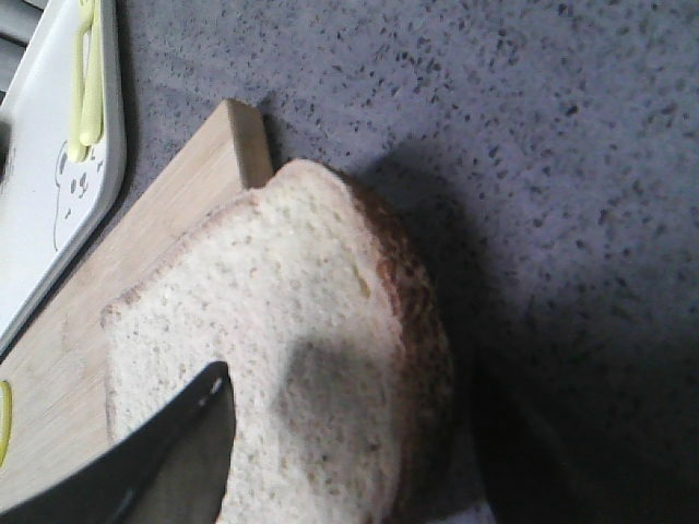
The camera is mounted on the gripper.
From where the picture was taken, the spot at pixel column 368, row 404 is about 11.4 centimeters away.
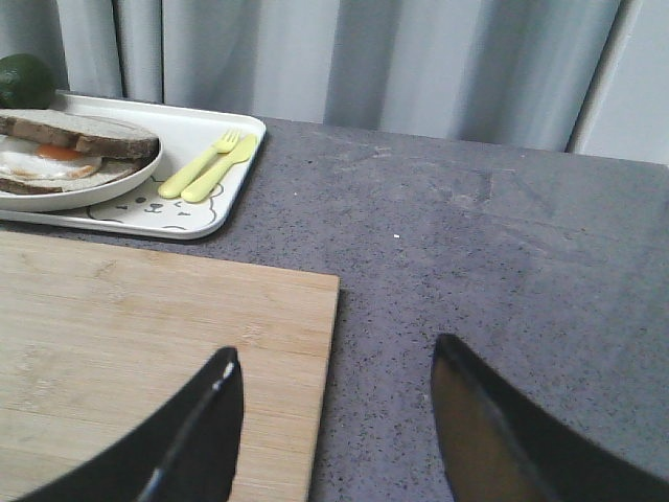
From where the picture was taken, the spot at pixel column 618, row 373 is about 36.5 centimeters away.
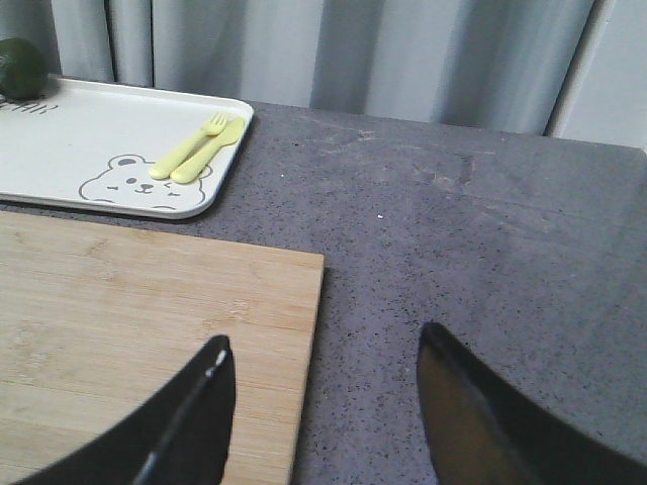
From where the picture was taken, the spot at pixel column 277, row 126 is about 63.0 centimeters away.
